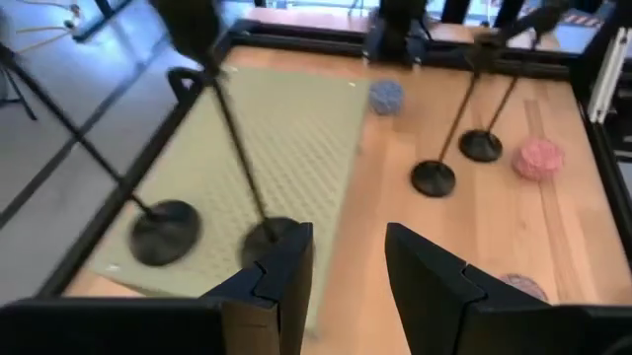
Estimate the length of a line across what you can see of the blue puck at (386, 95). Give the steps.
True size: about 6.4 cm
Edge pixels: (386, 80), (386, 114)
Size in pixels = 114 - 80 = 34 px
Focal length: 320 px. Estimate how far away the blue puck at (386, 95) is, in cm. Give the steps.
Depth = focal length * true size / size in pixels = 320 * 6.4 / 34 = 60.2 cm
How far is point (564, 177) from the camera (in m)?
0.504
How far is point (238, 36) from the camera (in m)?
0.739
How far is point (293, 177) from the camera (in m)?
0.349
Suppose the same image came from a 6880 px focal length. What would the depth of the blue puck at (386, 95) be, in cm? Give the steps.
Depth = focal length * true size / size in pixels = 6880 * 6.4 / 34 = 1295.1 cm
